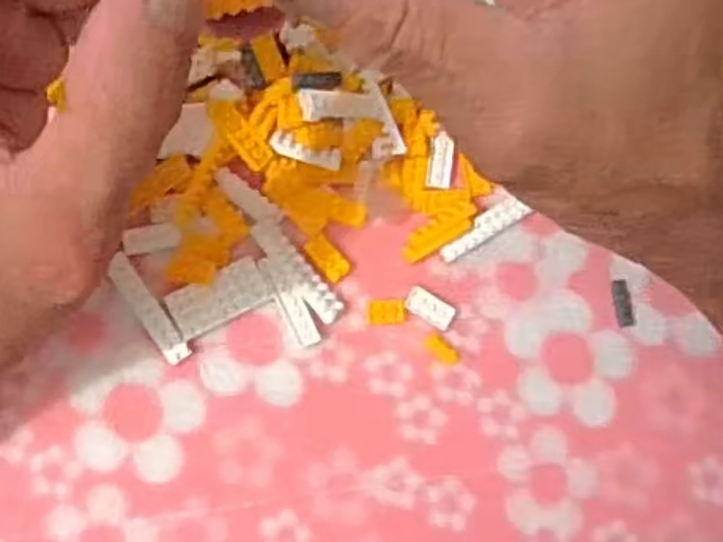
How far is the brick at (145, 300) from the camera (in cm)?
28.8
